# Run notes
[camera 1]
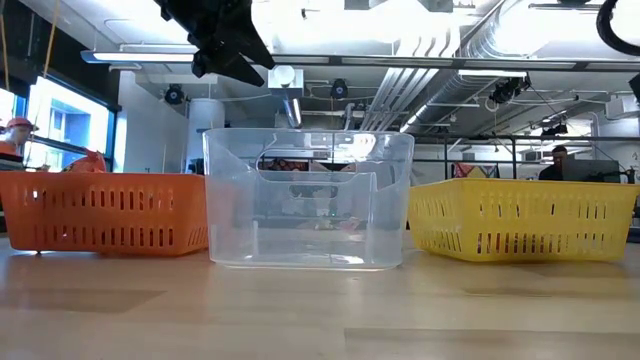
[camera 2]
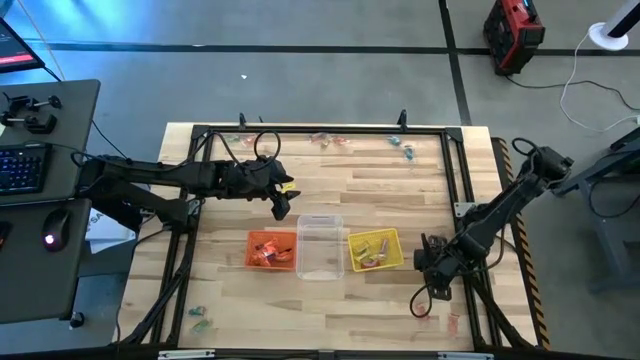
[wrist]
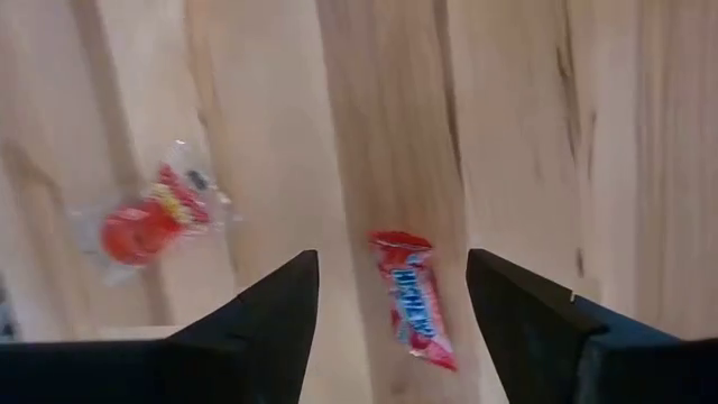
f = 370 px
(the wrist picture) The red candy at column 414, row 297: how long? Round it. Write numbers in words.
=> Two inches
